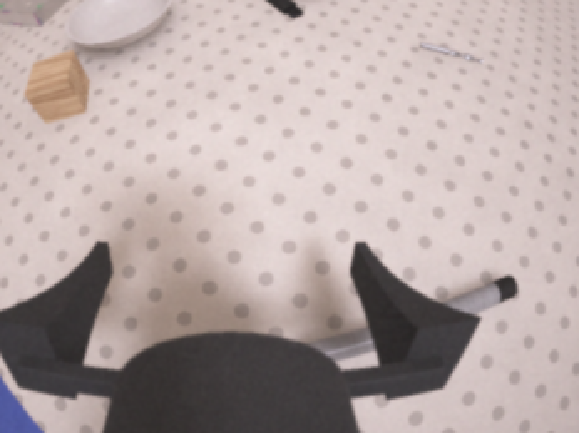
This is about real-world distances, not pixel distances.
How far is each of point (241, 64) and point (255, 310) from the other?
188 millimetres

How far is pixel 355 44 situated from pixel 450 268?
0.19 m

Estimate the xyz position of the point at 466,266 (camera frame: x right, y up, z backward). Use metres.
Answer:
(0.105, -0.032, -0.209)

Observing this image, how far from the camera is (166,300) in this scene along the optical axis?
0.660ft

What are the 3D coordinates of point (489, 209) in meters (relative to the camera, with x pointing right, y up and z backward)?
(0.131, 0.000, -0.224)

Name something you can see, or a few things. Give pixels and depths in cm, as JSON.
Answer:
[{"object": "block", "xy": [57, 87], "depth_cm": 22.7}, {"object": "marker", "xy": [466, 301], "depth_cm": 18.7}, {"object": "plug", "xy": [283, 4], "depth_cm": 30.1}, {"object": "bowl", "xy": [119, 14], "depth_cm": 31.1}]

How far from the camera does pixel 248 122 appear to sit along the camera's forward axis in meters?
0.25

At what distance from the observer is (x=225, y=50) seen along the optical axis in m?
0.29

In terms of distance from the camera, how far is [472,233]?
0.22 meters

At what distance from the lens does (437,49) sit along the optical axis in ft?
0.92

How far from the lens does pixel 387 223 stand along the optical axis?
0.22 meters

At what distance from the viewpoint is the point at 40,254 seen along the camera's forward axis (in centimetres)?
20.9

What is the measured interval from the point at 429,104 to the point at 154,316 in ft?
0.77

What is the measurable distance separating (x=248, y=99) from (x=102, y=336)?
0.616ft

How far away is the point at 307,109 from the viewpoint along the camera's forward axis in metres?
0.26
